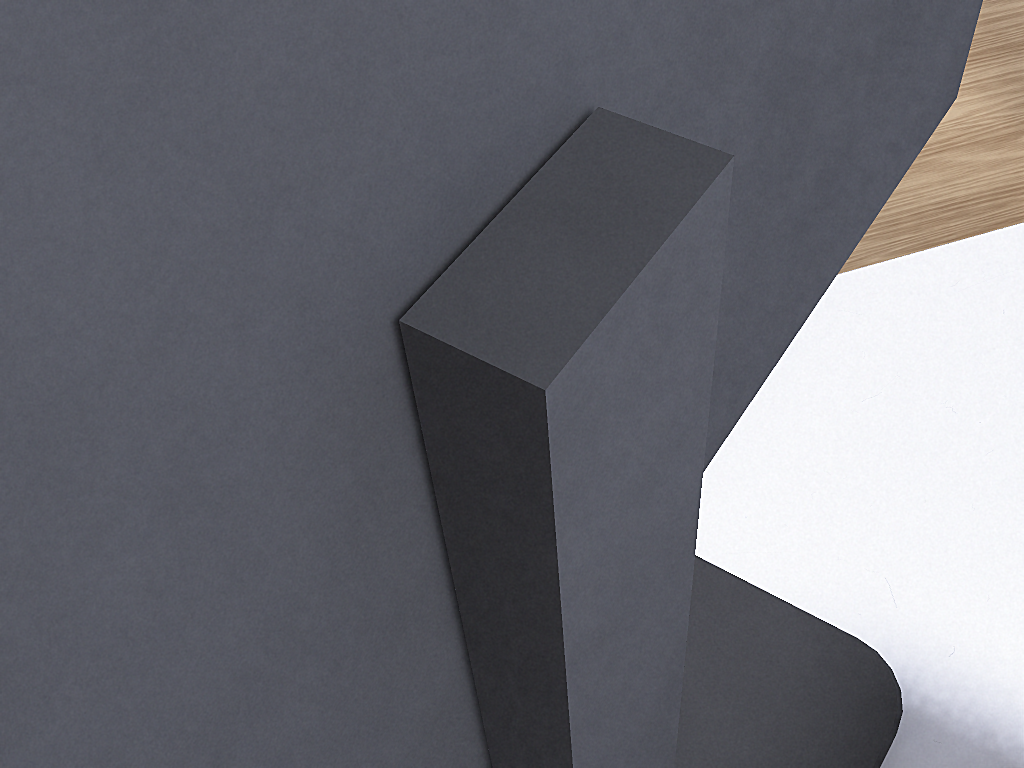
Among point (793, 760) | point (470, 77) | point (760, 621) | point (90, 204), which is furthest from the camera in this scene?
point (760, 621)

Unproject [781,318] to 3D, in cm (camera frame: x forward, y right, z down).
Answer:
(37.8, 8.4, -2.0)

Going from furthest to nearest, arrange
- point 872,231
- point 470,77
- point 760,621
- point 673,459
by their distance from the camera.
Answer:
point 872,231 > point 760,621 > point 673,459 > point 470,77

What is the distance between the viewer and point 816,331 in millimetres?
532

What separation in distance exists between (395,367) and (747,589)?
29.3 cm

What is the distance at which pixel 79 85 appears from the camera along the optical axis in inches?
4.34

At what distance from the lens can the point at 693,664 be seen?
1.401ft

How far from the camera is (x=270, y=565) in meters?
0.174

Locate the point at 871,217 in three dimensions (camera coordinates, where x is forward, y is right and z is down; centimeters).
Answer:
(43.1, 12.8, -5.9)

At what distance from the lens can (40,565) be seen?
132mm

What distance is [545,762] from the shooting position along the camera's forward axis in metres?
0.277

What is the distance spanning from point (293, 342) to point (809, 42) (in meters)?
0.181

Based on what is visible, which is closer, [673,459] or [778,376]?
[673,459]

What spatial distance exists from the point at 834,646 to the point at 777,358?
0.110m

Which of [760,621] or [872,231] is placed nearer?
[760,621]

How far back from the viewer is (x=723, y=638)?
0.433 metres

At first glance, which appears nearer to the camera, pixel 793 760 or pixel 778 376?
pixel 793 760

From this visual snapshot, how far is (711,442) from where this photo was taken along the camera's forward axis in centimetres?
36.6

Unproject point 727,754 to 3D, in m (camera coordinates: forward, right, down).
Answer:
(0.406, 0.072, 0.124)

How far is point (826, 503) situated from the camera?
0.477 metres

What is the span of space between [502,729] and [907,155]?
272 mm

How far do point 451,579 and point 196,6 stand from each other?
0.140 metres

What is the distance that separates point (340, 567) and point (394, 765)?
0.247 feet
